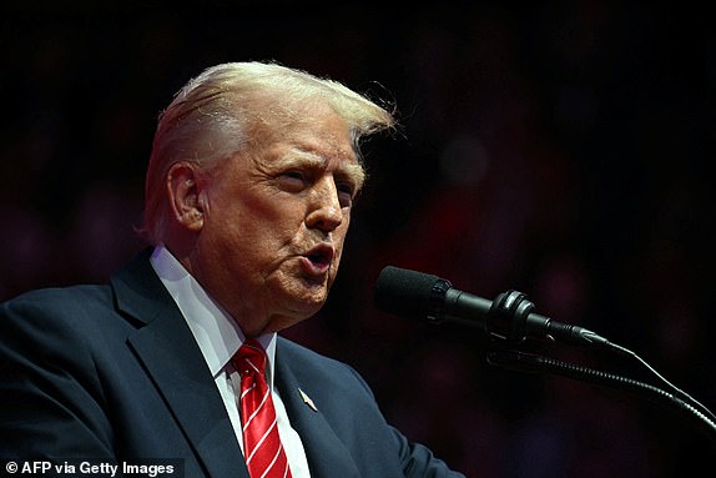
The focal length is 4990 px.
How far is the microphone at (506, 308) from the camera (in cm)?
410.0
